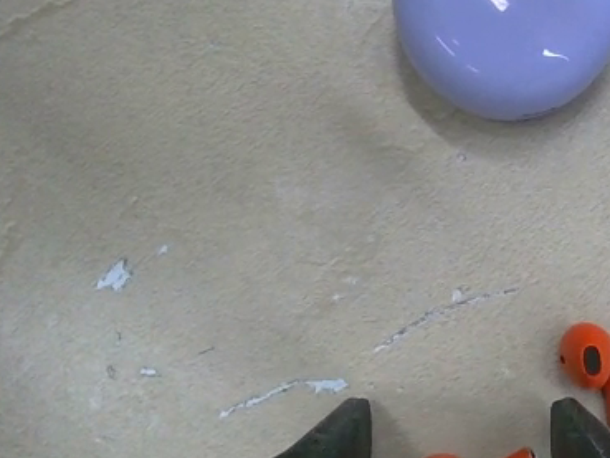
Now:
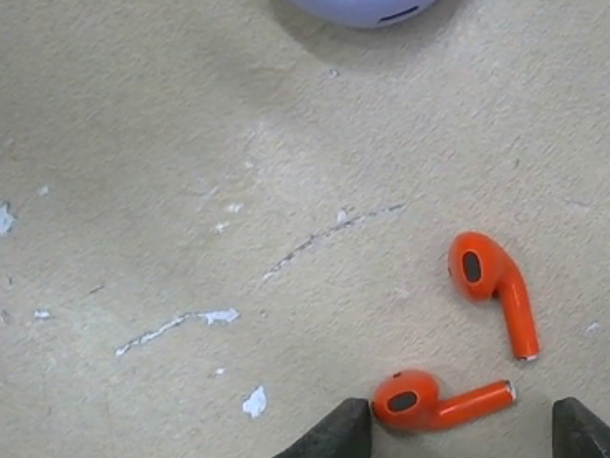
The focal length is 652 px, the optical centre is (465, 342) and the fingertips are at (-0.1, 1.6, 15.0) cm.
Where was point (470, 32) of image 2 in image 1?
[593, 129]
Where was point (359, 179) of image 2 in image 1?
[477, 261]
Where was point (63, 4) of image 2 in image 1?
[201, 69]
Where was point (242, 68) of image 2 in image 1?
[372, 145]
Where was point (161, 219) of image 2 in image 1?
[278, 285]
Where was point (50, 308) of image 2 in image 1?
[157, 366]
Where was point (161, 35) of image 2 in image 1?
[294, 107]
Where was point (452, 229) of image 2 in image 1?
[562, 315]
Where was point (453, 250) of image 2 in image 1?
[569, 339]
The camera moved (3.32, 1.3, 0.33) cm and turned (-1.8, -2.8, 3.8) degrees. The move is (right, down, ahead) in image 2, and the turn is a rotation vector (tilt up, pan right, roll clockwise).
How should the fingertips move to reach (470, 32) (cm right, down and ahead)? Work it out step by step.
Match in image 1: (593, 129)
Lens distortion: small
Without the rotation = (593, 129) rotated by (1.8, 2.8, -3.8) degrees = (613, 94)
Disparity in x = 613 − 470 = 143 px
Pixels from centre = 613 − 465 = 148 px
Depth = (focal length × move right − pixels from centre × move ahead) ÷ disparity = (652 × 3.32 − 148 × 0.33) ÷ 143 = (2164.64 − 48.84) ÷ 143 = 2115.8 ÷ 143 = 14.8 cm
Right of the camera = (x − centre x) × depth ÷ focal length = (470 − 465) × 14.8 ÷ 652 = 0.1 cm
Down from the camera = (y − centre y) × depth ÷ focal length = (32 − 342) × 14.8 ÷ 652 = -7.0 cm
From the fingertips = (right, down, depth) − fingertips = (0.1, -7.0, 14.8) − (-0.1, 1.6, 15.0) = (0.2, -8.6, -0.2) cm
Between the fingers? no
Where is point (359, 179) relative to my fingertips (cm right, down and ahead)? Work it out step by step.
Match in image 1: (477, 261)
Lens distortion: small
Without the rotation = (477, 261) rotated by (1.8, 2.8, -3.8) degrees = (503, 238)
Disparity in x = 503 − 359 = 144 px
Pixels from centre = 503 − 465 = 38 px
Depth = (focal length × move right − pixels from centre × move ahead) ÷ disparity = (652 × 3.32 − 38 × 0.33) ÷ 144 = (2164.64 − 12.54) ÷ 144 = 2152.1 ÷ 144 = 14.9 cm
Right of the camera = (x − centre x) × depth ÷ focal length = (359 − 465) × 14.9 ÷ 652 = -2.4 cm
Down from the camera = (y − centre y) × depth ÷ focal length = (179 − 342) × 14.9 ÷ 652 = -3.7 cm
From the fingertips = (right, down, depth) − fingertips = (-2.4, -3.7, 14.9) − (-0.1, 1.6, 15.0) = (-2.3, -5.3, -0.1) cm
Between the fingers? no
